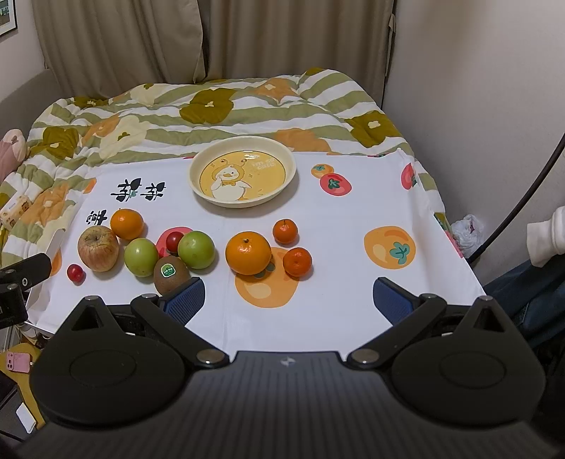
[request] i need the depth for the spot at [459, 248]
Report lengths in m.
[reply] Approx. 0.755m.
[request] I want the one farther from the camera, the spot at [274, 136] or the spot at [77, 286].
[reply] The spot at [274, 136].
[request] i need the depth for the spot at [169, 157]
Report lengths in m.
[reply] Approx. 0.879m.
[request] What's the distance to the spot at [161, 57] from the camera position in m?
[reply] Approx. 1.137m.
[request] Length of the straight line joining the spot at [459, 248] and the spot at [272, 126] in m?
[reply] Approx. 0.805m.
